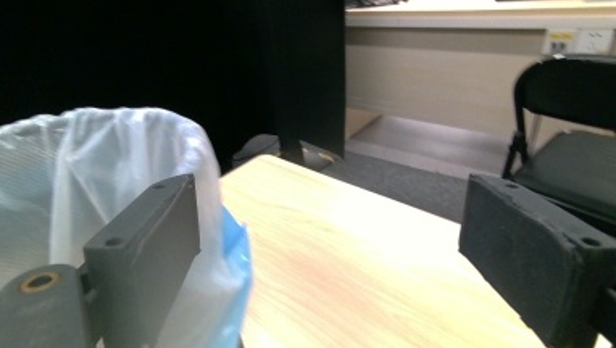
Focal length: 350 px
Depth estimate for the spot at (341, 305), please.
About 0.410 m
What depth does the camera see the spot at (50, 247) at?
About 0.285 m
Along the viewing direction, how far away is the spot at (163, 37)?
About 1.337 m
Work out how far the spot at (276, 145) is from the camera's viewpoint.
About 1.984 m
